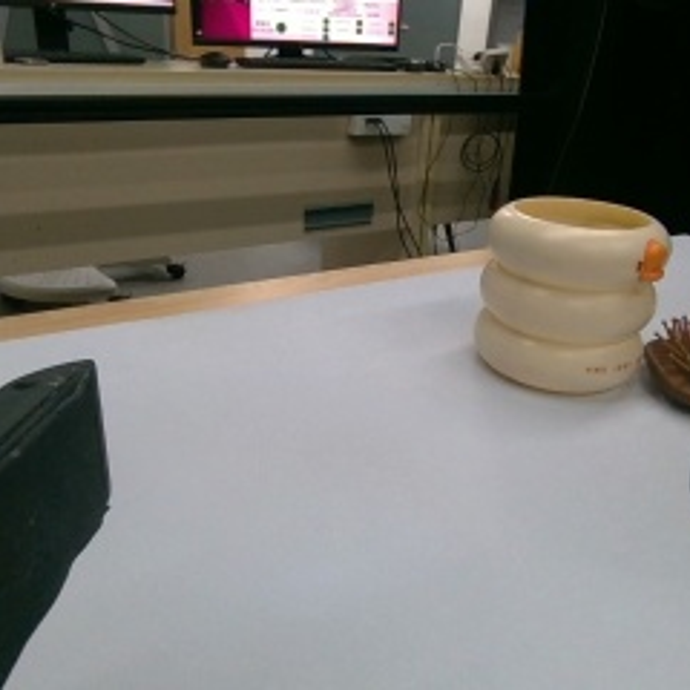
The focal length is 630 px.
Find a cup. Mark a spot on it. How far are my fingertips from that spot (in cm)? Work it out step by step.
Where the fingertips would meet: at (385, 386), depth ≈ 11.4 cm
Cup: at (573, 294), depth ≈ 34.2 cm
Ahead = object depth − fingertip depth = 34.2 − 11.4 = 22.8 cm
Right of the fingertips ≈ 12.3 cm
Down from the fingertips ≈ -3.5 cm
Distance = √(ahead² + right² + down²) = √(22.8² + 12.3² + (-3.5)²) = 26.1 cm
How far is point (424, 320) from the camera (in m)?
0.470
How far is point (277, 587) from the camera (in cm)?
23.1
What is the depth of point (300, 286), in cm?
57.6
